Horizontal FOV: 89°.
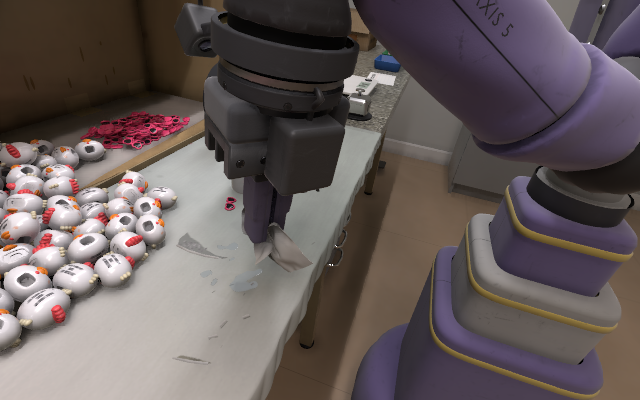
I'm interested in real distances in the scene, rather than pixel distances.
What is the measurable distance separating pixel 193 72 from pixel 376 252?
1.10m

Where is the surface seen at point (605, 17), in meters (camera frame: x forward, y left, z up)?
(0.346, -0.301, 0.192)

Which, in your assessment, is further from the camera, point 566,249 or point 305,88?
point 566,249

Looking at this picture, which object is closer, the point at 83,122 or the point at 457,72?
the point at 457,72

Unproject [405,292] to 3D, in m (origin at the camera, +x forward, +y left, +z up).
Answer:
(1.272, -0.330, -0.358)

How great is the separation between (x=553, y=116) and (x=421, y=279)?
1274 mm

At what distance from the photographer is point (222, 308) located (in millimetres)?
242

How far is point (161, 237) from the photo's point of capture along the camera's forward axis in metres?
0.28

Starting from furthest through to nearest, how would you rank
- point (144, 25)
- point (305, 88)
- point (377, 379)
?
point (377, 379)
point (144, 25)
point (305, 88)

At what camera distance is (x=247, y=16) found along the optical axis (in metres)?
0.13

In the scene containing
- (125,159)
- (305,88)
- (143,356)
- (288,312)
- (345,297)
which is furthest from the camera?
(345,297)

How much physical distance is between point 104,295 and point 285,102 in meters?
0.21

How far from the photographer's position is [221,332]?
22.6 cm

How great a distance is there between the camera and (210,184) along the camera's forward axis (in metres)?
0.38

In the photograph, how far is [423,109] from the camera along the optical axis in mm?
2156

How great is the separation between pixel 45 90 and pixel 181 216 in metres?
0.30

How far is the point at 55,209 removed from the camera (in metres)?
0.27

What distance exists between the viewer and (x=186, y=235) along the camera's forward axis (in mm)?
304

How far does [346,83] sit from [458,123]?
1611 mm

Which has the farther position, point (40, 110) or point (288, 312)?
point (40, 110)

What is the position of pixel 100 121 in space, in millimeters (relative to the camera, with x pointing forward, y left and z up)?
(464, 310, 111)

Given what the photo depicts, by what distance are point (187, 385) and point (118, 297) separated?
0.298ft

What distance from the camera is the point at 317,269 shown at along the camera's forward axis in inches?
11.77
